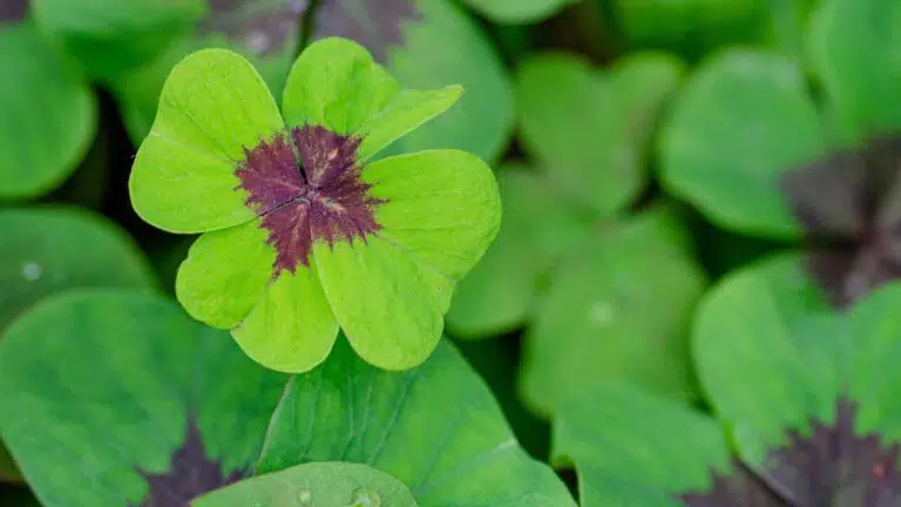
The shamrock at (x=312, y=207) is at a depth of 20.1 centimetres.
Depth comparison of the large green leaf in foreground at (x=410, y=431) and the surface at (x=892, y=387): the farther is the surface at (x=892, y=387).
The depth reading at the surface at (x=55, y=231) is 26.2 centimetres.
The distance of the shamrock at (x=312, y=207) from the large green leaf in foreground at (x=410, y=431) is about 3.4 centimetres.
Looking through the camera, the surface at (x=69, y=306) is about 22.7 centimetres away.
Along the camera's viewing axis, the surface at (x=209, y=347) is 22.8 centimetres out.
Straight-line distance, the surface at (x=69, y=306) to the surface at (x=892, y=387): 13.4 centimetres.
